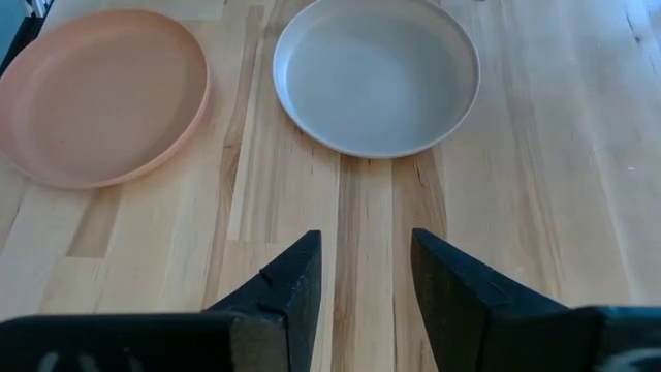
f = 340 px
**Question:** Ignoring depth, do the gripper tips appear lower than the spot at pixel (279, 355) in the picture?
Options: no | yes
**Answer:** no

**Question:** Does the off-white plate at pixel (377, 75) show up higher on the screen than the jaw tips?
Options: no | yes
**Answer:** yes

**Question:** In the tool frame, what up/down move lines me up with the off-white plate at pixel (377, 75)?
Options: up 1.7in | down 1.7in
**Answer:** up 1.7in

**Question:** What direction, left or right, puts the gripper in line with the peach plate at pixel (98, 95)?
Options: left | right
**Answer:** left

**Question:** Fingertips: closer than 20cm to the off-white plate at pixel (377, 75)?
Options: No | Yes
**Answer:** No

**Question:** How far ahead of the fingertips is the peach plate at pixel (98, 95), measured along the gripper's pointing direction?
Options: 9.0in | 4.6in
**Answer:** 9.0in

